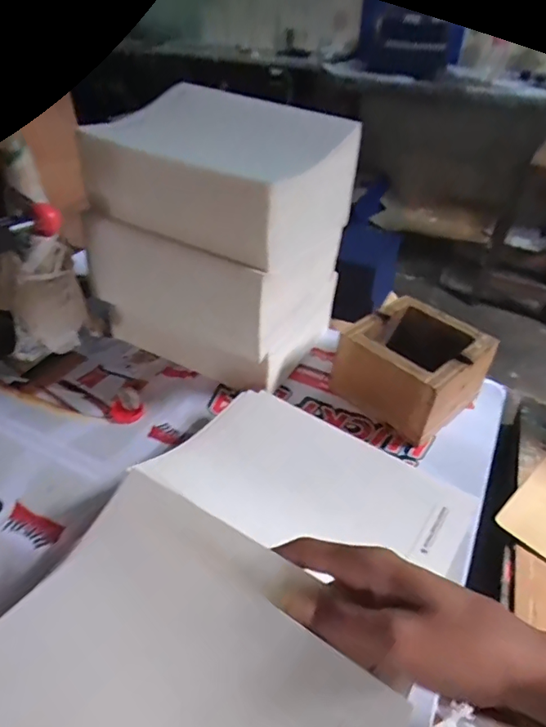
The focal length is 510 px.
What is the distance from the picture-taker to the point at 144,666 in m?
0.289

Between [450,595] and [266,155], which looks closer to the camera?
[450,595]

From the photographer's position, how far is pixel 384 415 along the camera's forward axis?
0.534 m

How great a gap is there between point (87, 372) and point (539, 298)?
2459 millimetres

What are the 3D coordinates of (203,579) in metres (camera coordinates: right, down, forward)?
(-0.042, 0.133, 0.312)

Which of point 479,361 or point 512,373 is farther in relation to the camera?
point 512,373

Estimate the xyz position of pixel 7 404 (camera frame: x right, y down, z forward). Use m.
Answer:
(-0.272, 0.042, 0.522)

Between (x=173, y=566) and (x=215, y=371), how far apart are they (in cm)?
27.2

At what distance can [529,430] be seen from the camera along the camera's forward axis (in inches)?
58.60

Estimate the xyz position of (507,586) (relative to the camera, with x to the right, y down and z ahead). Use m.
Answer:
(0.515, 0.489, 1.119)

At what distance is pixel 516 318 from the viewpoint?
2.086 metres

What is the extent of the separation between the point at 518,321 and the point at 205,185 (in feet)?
6.342

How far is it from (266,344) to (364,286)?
1.387 meters

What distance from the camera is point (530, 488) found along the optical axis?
49.38 inches

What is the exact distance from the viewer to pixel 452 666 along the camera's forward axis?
9.34 inches

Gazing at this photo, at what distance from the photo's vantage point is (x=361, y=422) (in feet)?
1.748

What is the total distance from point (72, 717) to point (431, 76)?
2762 mm

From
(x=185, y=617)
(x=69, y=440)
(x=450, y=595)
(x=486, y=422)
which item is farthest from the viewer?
(x=486, y=422)

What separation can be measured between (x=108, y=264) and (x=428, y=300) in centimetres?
211.2

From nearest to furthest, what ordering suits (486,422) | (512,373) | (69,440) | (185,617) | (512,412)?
(185,617) → (69,440) → (486,422) → (512,412) → (512,373)

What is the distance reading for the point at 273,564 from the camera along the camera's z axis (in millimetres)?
301

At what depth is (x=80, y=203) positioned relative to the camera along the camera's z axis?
20.31 inches
